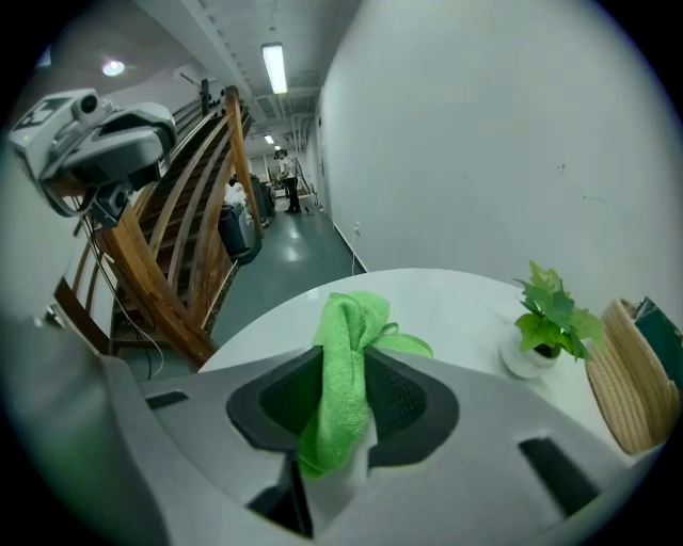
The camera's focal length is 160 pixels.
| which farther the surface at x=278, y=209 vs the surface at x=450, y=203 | the surface at x=278, y=209 |
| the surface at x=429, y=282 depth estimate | 233mm |
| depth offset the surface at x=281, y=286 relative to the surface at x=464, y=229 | 1035mm |
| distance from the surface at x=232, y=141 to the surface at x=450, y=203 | 2603mm |
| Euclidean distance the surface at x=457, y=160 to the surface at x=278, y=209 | 4317mm |
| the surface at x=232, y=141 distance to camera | 1533mm |
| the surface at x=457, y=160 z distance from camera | 358mm |
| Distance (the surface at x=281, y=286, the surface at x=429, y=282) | 1412mm |
